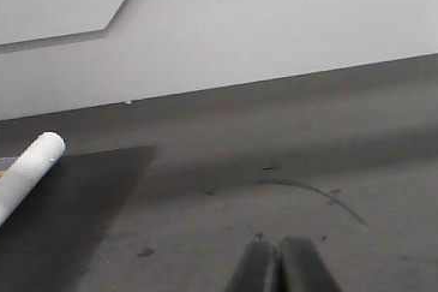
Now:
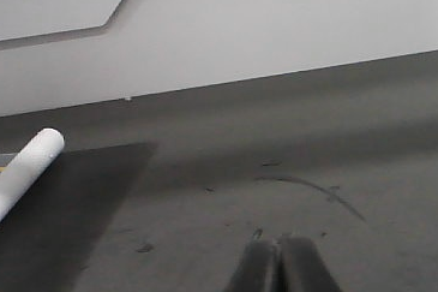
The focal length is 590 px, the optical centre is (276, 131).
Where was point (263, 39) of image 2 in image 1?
[263, 42]
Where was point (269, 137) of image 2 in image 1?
[269, 140]
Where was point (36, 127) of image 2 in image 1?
[37, 131]
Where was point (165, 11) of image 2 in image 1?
[165, 14]
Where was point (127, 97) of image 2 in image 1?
[128, 101]
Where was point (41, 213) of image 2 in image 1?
[41, 217]
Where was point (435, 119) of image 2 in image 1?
[435, 122]
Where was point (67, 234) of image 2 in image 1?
[68, 238]
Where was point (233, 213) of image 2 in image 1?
[233, 217]
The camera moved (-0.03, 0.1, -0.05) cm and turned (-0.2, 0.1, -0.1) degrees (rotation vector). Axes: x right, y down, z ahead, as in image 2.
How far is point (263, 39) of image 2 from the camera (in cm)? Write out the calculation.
Match in image 1: (263, 42)
Lens distortion: small
With the camera's turn undone = (263, 42) rotated by (0.2, -0.1, 0.1) degrees = (262, 40)
Shift in x = 262 − 263 = -1 px, too small to triangulate
Estimated depth ≈ 100.8 cm
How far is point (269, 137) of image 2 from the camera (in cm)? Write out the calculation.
Match in image 1: (269, 140)
Lens distortion: small
With the camera's turn undone = (269, 140) rotated by (0.2, -0.1, 0.1) degrees = (268, 138)
Shift in x = 268 − 269 = -1 px, too small to triangulate
Estimated depth ≈ 75.7 cm
